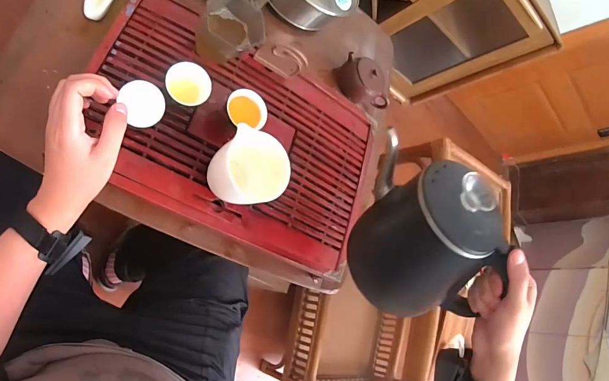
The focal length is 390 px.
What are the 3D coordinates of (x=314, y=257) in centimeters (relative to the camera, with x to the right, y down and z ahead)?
(1.6, 9.3, 53.7)

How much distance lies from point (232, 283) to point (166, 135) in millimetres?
295

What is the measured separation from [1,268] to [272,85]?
41.7 centimetres

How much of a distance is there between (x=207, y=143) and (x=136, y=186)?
0.104 m

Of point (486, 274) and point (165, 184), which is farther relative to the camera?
point (165, 184)

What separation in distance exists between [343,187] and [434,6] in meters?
0.933

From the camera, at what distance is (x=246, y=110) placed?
449 mm

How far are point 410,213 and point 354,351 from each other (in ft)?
3.410

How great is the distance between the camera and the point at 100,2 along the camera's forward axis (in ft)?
1.414

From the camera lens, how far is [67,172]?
0.988ft

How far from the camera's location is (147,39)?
17.07 inches

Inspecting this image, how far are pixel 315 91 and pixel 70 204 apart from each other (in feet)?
1.271

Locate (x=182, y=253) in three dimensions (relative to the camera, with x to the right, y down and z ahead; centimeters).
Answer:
(-19.0, 9.9, 57.5)

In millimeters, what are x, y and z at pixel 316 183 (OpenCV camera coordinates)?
(17, -10, 556)

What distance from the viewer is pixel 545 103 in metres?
1.831

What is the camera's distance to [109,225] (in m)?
1.112

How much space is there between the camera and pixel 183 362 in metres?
0.502

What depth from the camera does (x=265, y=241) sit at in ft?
1.607

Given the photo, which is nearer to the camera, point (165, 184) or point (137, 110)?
point (137, 110)

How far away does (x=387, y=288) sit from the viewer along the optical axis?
413 mm
